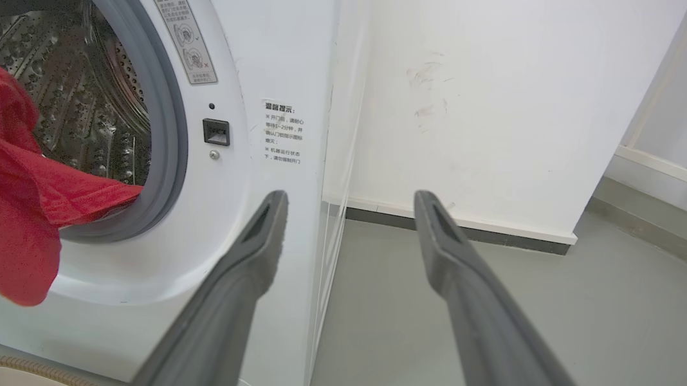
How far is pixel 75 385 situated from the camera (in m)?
0.390

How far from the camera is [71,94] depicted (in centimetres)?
53.3

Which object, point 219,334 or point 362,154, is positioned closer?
point 219,334

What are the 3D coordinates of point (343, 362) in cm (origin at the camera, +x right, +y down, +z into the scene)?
(0.1, 32.6, 61.9)

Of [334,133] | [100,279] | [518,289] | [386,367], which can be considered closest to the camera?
[334,133]

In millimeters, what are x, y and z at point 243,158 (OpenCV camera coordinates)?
(-89, -31, 282)

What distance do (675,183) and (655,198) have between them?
8.4 cm

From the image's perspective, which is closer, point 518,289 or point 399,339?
point 399,339

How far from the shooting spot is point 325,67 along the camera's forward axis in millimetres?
220

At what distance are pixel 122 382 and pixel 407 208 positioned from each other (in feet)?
2.501

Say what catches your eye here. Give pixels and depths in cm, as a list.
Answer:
- white wall [514,83]: 75.0 cm

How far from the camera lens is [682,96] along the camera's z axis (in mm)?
1056

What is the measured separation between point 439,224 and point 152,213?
0.334 metres

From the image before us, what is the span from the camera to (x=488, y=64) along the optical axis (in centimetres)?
74.1

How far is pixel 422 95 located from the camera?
2.635ft

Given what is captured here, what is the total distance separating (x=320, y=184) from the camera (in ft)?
0.887

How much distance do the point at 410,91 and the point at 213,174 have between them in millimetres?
631

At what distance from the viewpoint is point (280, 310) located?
13.94 inches
